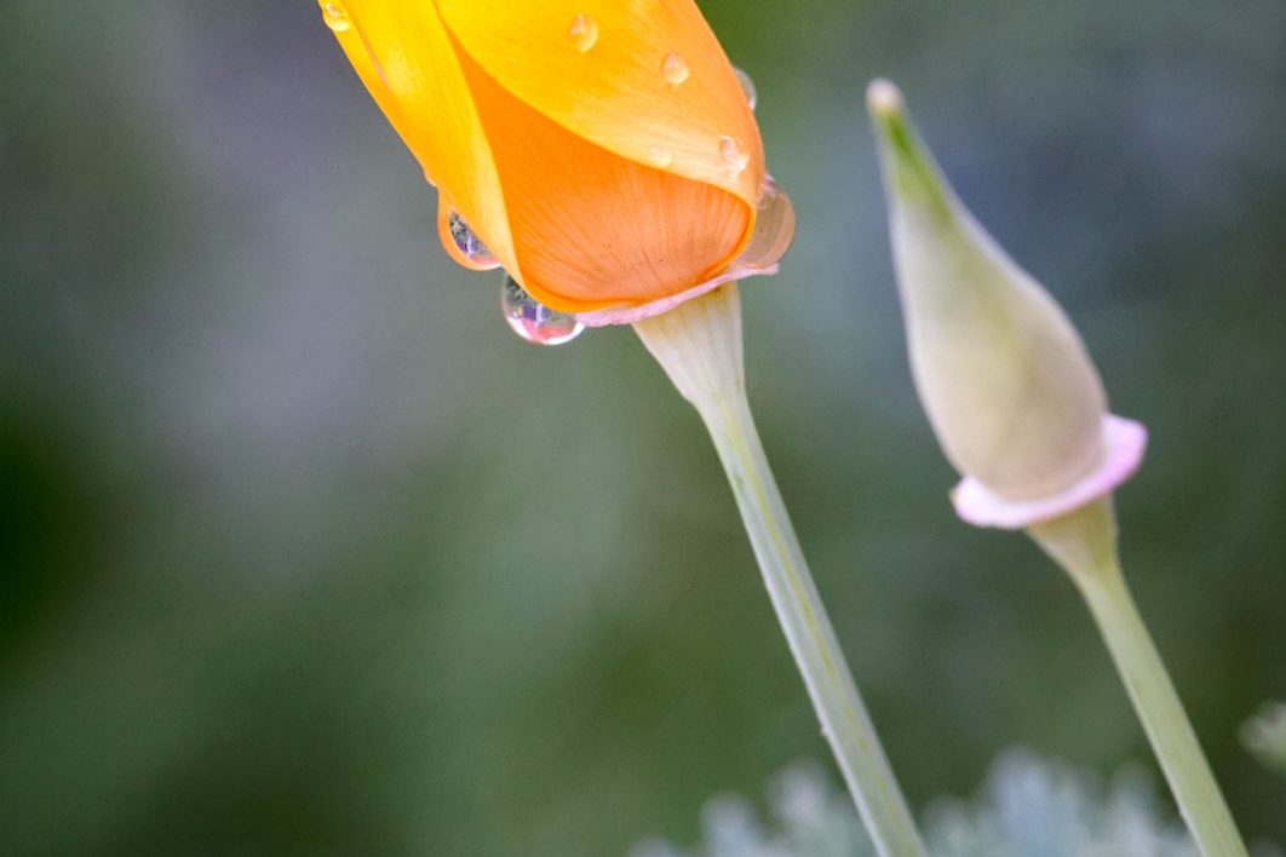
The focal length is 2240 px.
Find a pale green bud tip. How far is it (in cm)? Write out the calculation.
Position in the image: (991, 350)
Edge pixels: (867, 91), (1067, 507)
Size in pixels = sqrt((1067 - 867)^2 + (507 - 91)^2) = 462 px
Physical size ≈ 2.1 cm
Distance from the camera = focal length * physical size / size in pixels = 2240 * 2.1 / 462 = 10.2 cm
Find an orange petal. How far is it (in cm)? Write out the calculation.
Position in the image: (601, 213)
Edge pixels: (461, 64), (711, 275)
Size in pixels = sqrt((711 - 461)^2 + (275 - 64)^2) = 327 px
Physical size ≈ 1.6 cm
Distance from the camera = focal length * physical size / size in pixels = 2240 * 1.6 / 327 = 11.0 cm
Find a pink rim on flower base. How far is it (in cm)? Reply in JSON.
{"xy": [1067, 499], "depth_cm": 10.7}
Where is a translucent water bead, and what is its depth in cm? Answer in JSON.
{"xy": [769, 228], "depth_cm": 11.8}
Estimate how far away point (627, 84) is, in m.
0.107
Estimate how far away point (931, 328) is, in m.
0.101
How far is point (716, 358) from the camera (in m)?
0.114
